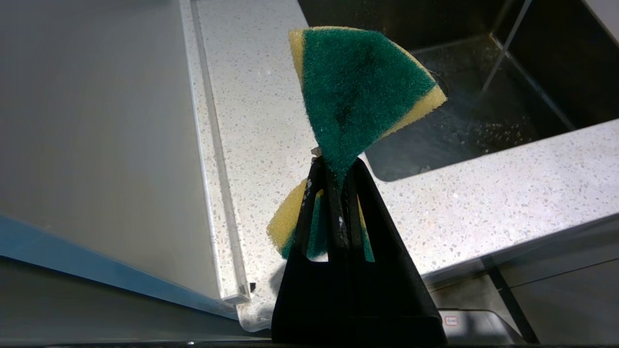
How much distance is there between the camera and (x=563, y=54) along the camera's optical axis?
57.8cm

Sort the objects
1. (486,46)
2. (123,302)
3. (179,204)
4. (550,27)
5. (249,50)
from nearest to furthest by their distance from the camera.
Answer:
(123,302) < (179,204) < (249,50) < (550,27) < (486,46)

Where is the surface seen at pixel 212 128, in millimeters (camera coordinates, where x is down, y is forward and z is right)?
(-54, 339, -105)

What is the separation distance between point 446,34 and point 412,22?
4.13 inches

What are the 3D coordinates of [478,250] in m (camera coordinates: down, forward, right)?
(0.069, 0.300, 0.163)

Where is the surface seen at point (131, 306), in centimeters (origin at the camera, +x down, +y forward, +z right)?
(7.0, 17.0, -9.7)

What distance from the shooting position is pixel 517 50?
2.295 feet

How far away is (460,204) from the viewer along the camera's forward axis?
32.5cm

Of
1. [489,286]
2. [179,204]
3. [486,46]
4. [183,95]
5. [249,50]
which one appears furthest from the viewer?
[489,286]

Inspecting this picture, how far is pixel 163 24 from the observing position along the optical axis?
1.011ft

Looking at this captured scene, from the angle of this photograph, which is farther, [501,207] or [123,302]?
[501,207]

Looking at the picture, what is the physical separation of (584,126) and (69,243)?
30.95 inches

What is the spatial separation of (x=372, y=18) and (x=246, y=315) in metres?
0.601

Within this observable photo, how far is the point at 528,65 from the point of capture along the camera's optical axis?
0.686m

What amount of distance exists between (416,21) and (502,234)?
0.534 m

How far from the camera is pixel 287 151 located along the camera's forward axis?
0.369 metres

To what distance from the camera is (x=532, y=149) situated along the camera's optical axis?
1.182 feet

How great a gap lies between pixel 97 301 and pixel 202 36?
0.412m

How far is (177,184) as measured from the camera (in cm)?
22.5

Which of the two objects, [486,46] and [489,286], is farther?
[489,286]

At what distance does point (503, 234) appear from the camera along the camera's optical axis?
12.08 inches

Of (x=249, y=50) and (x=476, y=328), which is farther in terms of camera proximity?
(x=476, y=328)

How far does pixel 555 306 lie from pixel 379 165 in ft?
2.117
